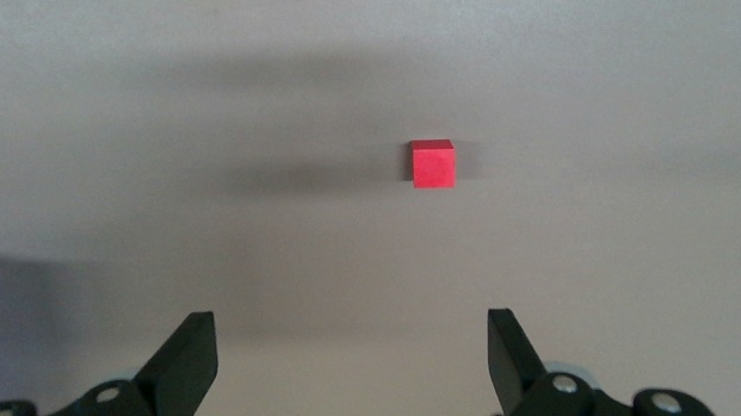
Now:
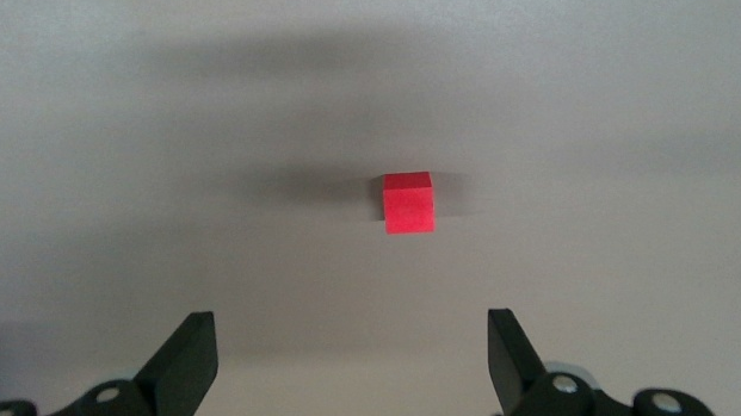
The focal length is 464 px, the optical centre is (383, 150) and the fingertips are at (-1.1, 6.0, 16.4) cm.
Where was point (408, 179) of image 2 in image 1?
[432, 144]
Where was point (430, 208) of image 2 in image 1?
[452, 167]
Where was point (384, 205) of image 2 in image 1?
[412, 164]
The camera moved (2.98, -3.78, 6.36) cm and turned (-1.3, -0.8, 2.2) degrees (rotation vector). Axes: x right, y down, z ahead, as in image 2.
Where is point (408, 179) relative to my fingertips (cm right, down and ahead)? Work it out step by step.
Same point in image 1: (432, 144)
Lens distortion: small
Corrected for the turn = (432, 144) rotated by (1.3, 0.8, -2.2) degrees = (438, 131)
Shift in y = 131 - 179 = -48 px
Pixels from centre = 131 - 150 = -19 px
Depth = (focal length · move down - pixels from centre · move ahead) / shift = (464 · (-3.78) - (-19) · 6.36) / (-48) = (-1753.92 - (-120.84)) / (-48) = -1633.08 / (-48) = 34.0 cm
Right of the camera = (x - centre x) · depth / focal length = (408 - 383) · 34.0 / 464 = 1.8 cm
Down from the camera = (y - centre y) · depth / focal length = (179 - 150) · 34.0 / 464 = 2.1 cm
Offset = (right, down, depth) - fingertips = (1.8, 2.1, 34.0) - (-1.1, 6.0, 16.4) = (2.9, -3.9, 17.6) cm
Between the fingers? no
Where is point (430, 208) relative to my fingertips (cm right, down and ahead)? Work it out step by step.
Same point in image 1: (452, 167)
Lens distortion: small
Corrected for the turn = (452, 167) rotated by (1.3, 0.8, -2.2) degrees = (459, 154)
Shift in y = 154 - 208 = -54 px
Pixels from centre = 154 - 150 = 4 px
Depth = (focal length · move down - pixels from centre · move ahead) / shift = (464 · (-3.78) - 4 · 6.36) / (-54) = (-1753.92 - 25.44) / (-54) = -1779.36 / (-54) = 33.0 cm
Right of the camera = (x - centre x) · depth / focal length = (430 - 383) · 33.0 / 464 = 3.3 cm
Down from the camera = (y - centre y) · depth / focal length = (208 - 150) · 33.0 / 464 = 4.1 cm
Offset = (right, down, depth) - fingertips = (3.3, 4.1, 33.0) - (-1.1, 6.0, 16.4) = (4.4, -1.9, 16.6) cm
Between the fingers? no
